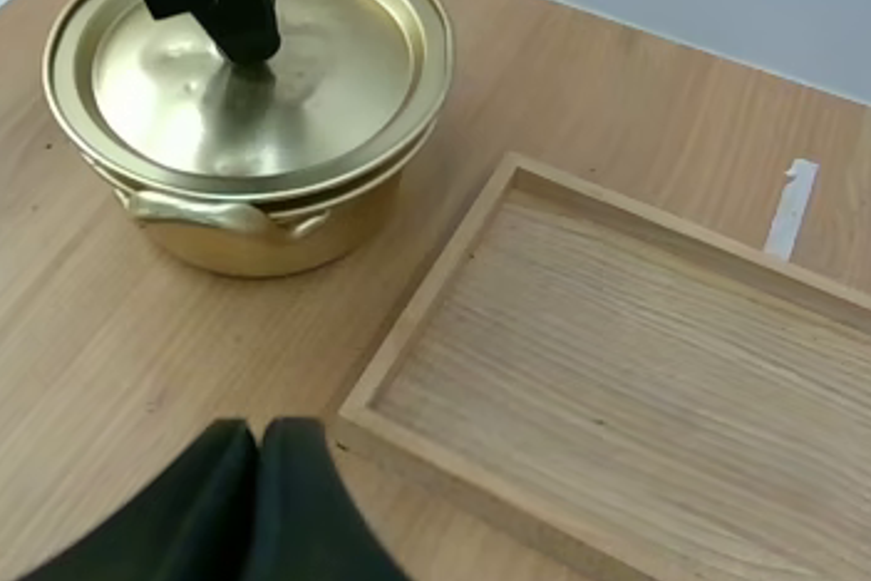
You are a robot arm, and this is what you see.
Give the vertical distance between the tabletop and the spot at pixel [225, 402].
Roughly 0.00 meters
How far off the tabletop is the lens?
Roughly 0.35 meters
